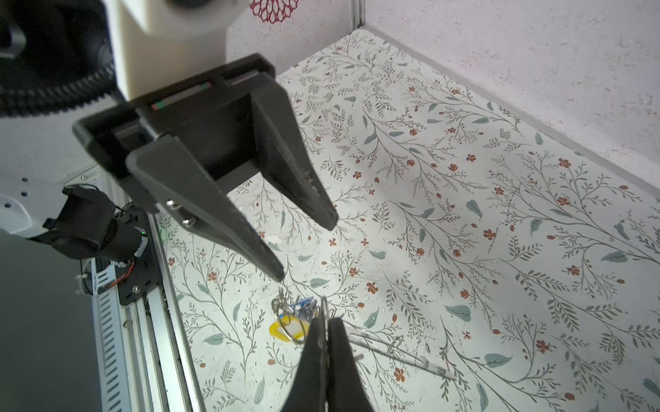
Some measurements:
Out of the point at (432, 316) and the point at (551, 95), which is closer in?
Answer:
The point at (432, 316)
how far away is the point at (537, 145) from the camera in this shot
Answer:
42.1 centimeters
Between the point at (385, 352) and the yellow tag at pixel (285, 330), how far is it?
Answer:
14.1 centimeters
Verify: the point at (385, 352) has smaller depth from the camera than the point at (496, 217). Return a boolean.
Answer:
True
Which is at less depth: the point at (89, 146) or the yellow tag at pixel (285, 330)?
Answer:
The point at (89, 146)
